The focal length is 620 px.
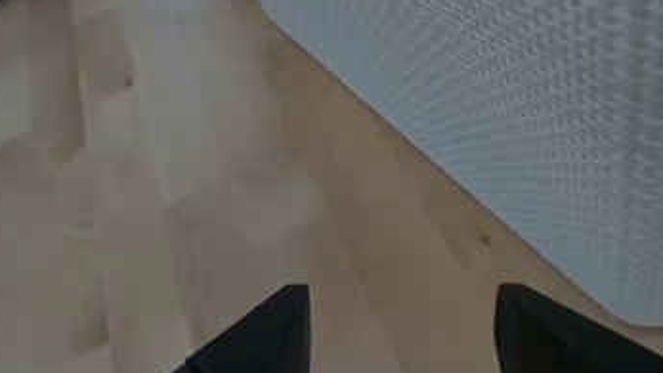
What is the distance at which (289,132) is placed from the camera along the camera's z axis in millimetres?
363

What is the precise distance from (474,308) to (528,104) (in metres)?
0.12

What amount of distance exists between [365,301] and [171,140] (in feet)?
0.60

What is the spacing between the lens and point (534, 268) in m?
0.26

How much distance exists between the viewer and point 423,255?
283 millimetres

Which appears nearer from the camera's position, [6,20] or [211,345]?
[211,345]

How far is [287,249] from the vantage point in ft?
1.02

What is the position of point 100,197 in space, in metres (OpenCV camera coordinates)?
(-0.143, 0.007, 0.384)

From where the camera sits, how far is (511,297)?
0.325 ft

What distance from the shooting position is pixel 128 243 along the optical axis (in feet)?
1.15

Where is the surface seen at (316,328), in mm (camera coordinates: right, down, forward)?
(-7, 64, 280)

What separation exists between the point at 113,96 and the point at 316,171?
0.19m

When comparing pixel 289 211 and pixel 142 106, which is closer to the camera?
pixel 289 211

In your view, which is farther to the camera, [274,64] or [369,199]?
[274,64]

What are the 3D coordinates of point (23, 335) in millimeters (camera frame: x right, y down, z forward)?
(-168, 82, 337)

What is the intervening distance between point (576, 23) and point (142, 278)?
0.27 metres

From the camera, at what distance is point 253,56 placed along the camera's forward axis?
16.47 inches

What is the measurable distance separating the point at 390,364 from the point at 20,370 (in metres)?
0.20

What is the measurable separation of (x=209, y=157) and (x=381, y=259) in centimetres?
13.7

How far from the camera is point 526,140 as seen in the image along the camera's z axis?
18.9cm

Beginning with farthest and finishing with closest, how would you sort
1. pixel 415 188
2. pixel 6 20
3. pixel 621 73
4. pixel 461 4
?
1. pixel 6 20
2. pixel 415 188
3. pixel 461 4
4. pixel 621 73

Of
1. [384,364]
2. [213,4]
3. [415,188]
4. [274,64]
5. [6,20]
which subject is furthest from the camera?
[6,20]

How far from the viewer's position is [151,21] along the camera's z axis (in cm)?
49.0
